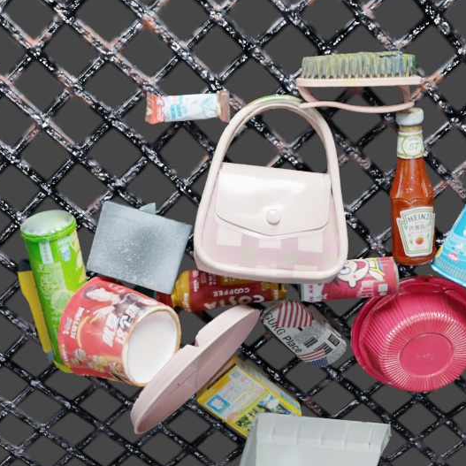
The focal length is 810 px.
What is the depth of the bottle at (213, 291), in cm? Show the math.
Edges: (175, 280), (284, 298)
Real size: about 15.0 cm
Size in the image = sqrt((284 - 175)^2 + (298 - 280)^2) = 110 px
Depth = focal length * real size / size in the image = 810 * 15.0 / 110 = 110.5 cm
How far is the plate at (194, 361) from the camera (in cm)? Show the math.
Edges: (133, 429), (254, 308)
Real size: about 22.8 cm
Size in the image = sqrt((254 - 133)^2 + (429 - 308)^2) = 171 px
Depth = focal length * real size / size in the image = 810 * 22.8 / 171 = 108.0 cm
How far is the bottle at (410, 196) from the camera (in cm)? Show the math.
Edges: (410, 107), (414, 266)
Real size: about 20.6 cm
Size in the image = sqrt((414 - 410)^2 + (266 - 107)^2) = 159 px
Depth = focal length * real size / size in the image = 810 * 20.6 / 159 = 104.9 cm
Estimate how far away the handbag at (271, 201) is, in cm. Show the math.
Edges: (271, 95), (271, 282)
Real size: about 23.6 cm
Size in the image = 282 - 95 = 187 px
Depth = focal length * real size / size in the image = 810 * 23.6 / 187 = 102.2 cm
